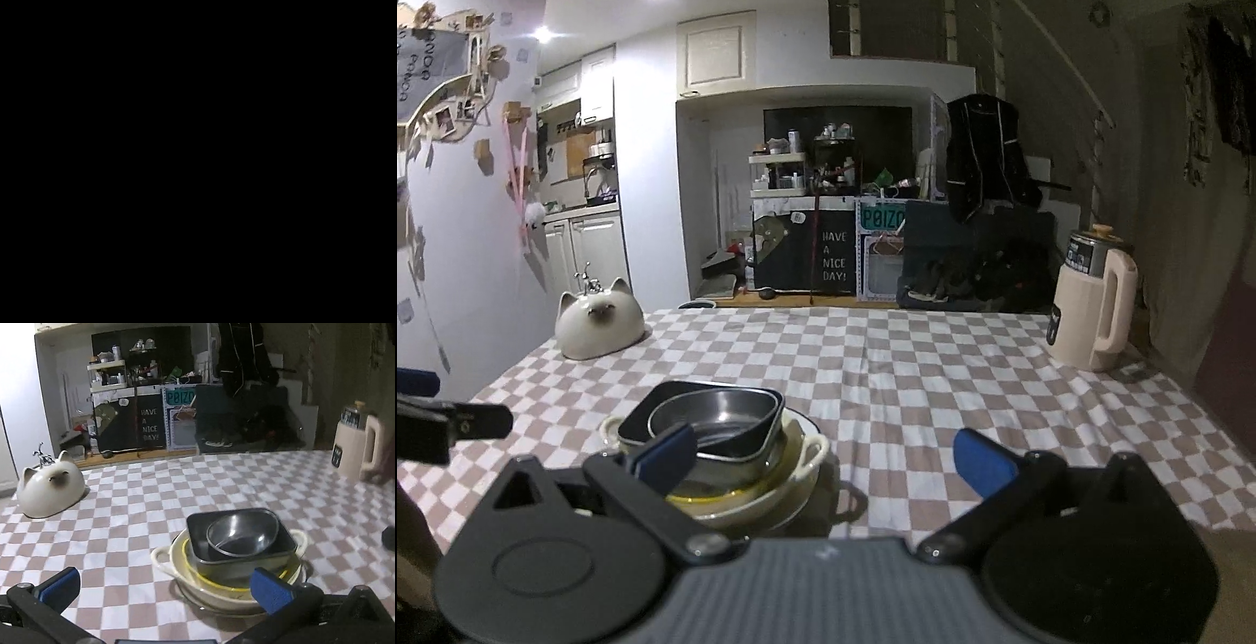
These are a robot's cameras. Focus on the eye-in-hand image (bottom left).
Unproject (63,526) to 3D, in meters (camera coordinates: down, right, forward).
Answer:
(0.087, -0.280, 0.482)

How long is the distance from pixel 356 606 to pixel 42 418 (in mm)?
2306

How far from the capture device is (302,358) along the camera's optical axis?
6.973 feet

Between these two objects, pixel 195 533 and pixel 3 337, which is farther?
pixel 3 337

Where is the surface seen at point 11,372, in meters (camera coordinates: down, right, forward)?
(-0.984, -1.494, 1.596)

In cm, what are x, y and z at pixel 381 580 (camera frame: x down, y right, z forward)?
(15.6, 33.3, 34.7)

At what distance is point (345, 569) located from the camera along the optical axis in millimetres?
382

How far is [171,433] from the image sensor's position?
222.3cm

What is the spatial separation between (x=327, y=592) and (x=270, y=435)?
1795 mm

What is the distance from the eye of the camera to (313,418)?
241.5 cm

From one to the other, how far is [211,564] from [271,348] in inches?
90.01

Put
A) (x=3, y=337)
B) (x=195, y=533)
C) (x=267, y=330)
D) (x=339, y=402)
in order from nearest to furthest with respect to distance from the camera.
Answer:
1. (x=195, y=533)
2. (x=3, y=337)
3. (x=267, y=330)
4. (x=339, y=402)

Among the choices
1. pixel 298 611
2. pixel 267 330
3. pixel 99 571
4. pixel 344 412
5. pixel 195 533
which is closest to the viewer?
pixel 298 611

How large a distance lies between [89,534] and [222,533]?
0.269 metres

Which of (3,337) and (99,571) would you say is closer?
(99,571)

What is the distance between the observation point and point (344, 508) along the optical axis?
0.554 m

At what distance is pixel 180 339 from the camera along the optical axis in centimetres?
216.9

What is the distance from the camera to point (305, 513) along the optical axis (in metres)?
0.541

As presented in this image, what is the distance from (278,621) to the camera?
69mm

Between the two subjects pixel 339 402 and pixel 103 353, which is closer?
pixel 103 353

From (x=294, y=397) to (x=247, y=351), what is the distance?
65.7cm

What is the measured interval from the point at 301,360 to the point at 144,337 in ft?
4.809

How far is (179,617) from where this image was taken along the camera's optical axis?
311 mm
